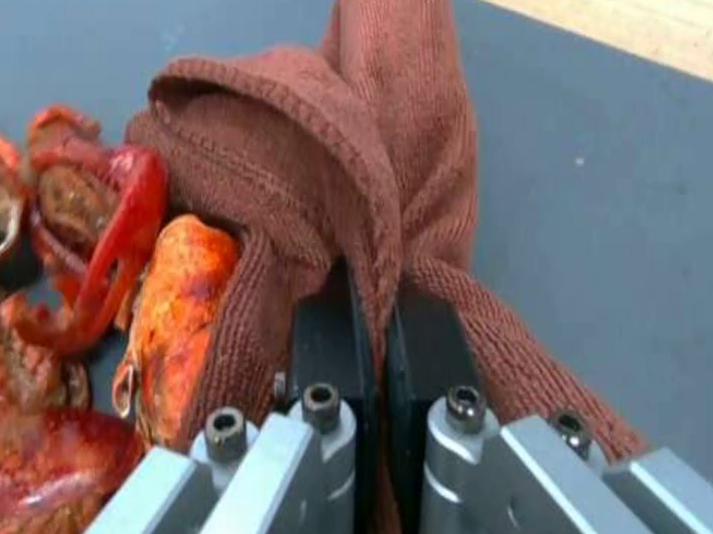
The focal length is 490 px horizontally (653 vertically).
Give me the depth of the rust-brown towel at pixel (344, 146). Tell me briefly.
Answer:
Looks like 11.9 centimeters.
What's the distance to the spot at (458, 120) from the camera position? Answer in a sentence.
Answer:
It's about 14.5 centimeters away.
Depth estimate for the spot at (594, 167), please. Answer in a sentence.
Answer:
The camera is 18.7 centimeters from the spot at (594, 167).
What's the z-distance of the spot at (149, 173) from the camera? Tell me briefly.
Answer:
Close to 13.7 centimeters.
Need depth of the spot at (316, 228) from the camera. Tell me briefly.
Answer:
Maybe 13.3 centimeters.
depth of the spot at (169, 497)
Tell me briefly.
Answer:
About 7.1 centimeters from the camera.
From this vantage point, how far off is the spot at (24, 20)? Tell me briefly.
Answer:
21.8 centimeters, roughly.
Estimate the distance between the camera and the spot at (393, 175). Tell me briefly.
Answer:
Roughly 13.8 centimeters from the viewpoint.
